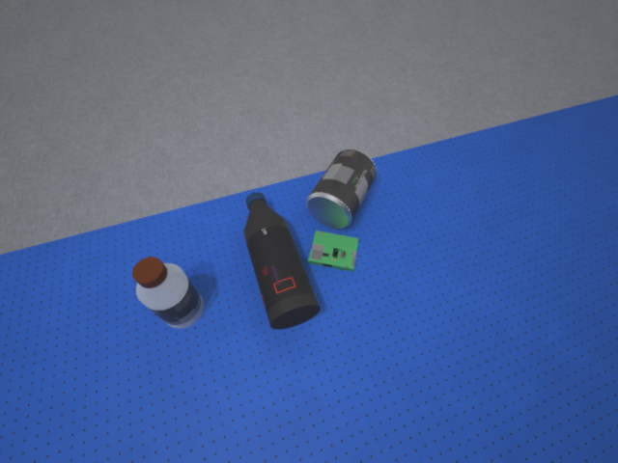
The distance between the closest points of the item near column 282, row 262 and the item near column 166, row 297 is 7 cm.
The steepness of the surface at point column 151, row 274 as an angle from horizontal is 1 deg.
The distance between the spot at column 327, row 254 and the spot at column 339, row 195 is 9 cm.
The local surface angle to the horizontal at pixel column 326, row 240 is 0 deg.
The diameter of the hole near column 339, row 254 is 2 cm.
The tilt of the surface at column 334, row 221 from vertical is 0 deg.
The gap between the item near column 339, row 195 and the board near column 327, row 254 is 1 cm.
